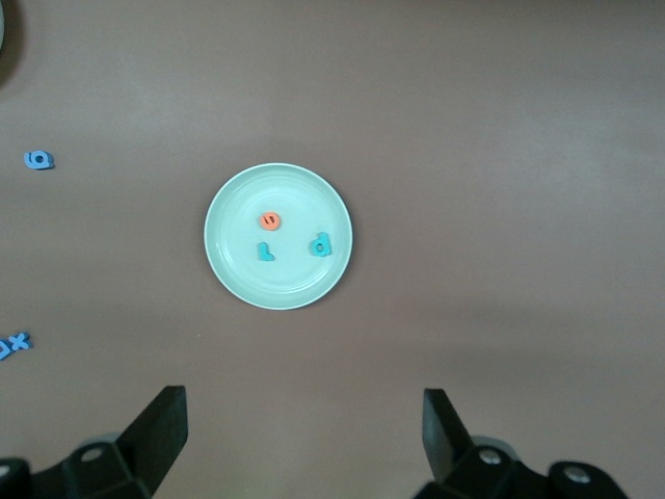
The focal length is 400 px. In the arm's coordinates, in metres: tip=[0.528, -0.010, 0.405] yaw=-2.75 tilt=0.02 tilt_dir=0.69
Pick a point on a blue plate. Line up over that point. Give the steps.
Blue plate: pixel (283, 269)
Spot straight below the gripper: (331, 259)
Offset right in the picture ≈ -0.067 m
Offset up in the picture ≈ -0.016 m
Picture right, in the arm's axes = (cos(yaw), sin(yaw)) = (cos(-2.75), sin(-2.75)) = (-0.924, -0.382)
Picture up, in the arm's axes = (-sin(yaw), cos(yaw)) = (0.382, -0.924)
Move = offset right × picture right + offset up × picture up = -0.067 × (-0.924, -0.382) + (-0.016) × (0.382, -0.924) = (0.056, 0.040) m
New position = tip + move = (0.528, -0.010) + (0.056, 0.040) = (0.584, 0.030) m
Length of the move = √(0.056² + 0.040²) = 0.069 m
Lined up to begin with (within 0.02 m)? 0.069 ≥ 0.02, so no
